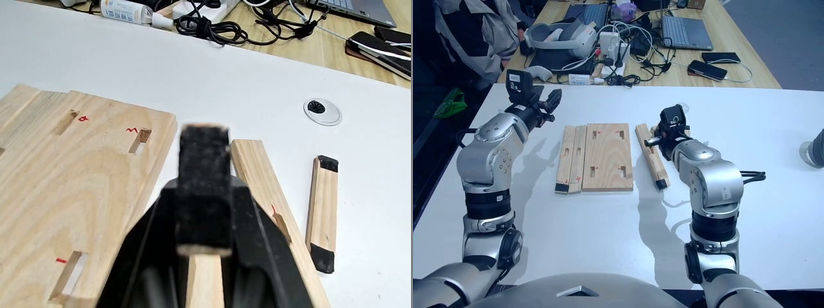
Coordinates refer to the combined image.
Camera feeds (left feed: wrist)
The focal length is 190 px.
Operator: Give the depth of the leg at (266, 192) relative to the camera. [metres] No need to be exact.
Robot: 0.20
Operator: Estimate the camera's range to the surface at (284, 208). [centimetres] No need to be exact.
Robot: 20
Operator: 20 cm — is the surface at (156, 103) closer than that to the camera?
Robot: No
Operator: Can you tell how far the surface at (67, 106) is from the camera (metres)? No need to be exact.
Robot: 0.23
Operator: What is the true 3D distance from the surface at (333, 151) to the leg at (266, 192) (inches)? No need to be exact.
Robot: 5
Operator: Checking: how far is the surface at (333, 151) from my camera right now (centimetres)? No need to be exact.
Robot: 27
